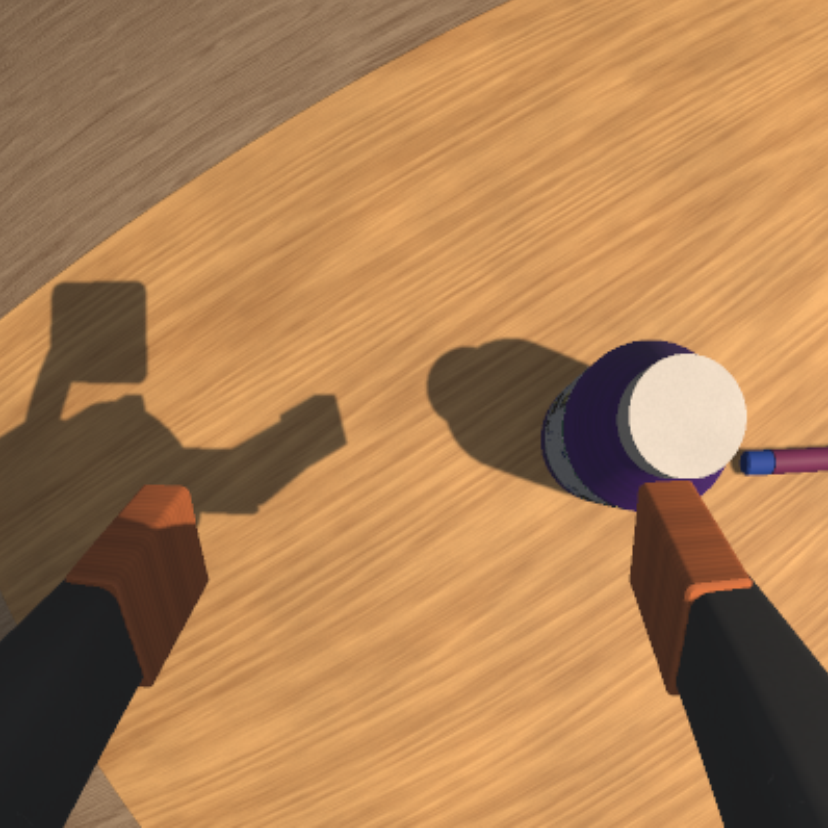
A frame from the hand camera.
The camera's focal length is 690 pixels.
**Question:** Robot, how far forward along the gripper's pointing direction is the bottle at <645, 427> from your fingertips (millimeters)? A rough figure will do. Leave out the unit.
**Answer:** 56

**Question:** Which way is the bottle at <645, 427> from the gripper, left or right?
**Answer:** right

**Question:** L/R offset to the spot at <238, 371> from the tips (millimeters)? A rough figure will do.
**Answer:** 84 to the left

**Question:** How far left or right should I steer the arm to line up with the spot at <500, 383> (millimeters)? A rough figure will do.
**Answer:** 21 to the right

